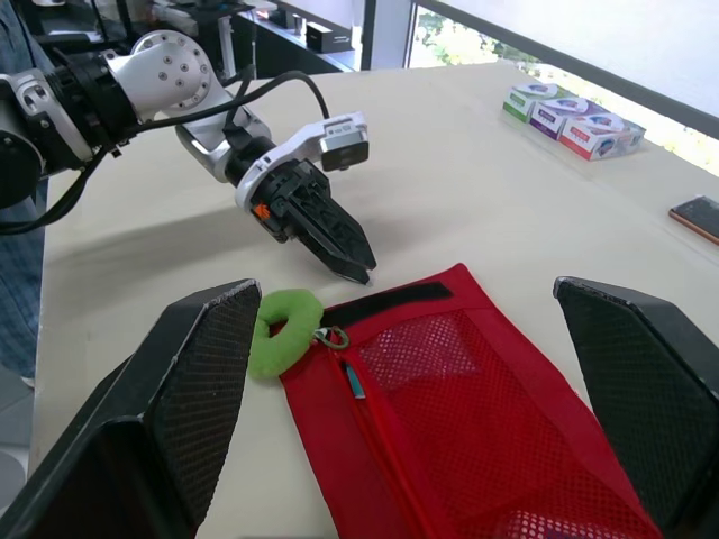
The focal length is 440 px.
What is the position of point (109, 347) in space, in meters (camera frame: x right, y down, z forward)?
(-0.183, 0.055, 0.313)

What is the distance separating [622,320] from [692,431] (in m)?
0.021

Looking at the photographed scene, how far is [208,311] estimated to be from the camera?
0.074 meters

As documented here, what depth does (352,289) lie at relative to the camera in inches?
14.55

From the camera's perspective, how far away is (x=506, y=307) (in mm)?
364

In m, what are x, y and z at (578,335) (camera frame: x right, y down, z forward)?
(0.047, 0.014, 0.095)

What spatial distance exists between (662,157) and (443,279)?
1.421ft

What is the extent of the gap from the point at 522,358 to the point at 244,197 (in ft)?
0.792

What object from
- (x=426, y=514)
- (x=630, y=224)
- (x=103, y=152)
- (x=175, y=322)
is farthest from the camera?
(x=630, y=224)

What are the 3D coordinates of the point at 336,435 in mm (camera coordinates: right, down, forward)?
(-17, 102, 272)

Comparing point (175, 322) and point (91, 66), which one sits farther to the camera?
point (91, 66)

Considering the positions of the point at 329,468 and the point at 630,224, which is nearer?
the point at 329,468

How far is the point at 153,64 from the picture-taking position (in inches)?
12.54

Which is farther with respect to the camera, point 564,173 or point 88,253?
point 564,173

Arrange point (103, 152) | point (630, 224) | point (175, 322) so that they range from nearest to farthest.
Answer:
point (175, 322) < point (103, 152) < point (630, 224)

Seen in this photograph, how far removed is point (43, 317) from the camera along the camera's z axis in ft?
1.082

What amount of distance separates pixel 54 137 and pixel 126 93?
0.058 meters

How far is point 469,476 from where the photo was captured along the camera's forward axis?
0.833 ft

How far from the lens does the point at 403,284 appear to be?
1.226 feet

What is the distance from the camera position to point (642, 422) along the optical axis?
0.072 m

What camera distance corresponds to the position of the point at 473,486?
0.249 m

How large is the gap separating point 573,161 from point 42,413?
1.994 feet

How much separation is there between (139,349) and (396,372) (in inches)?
9.94
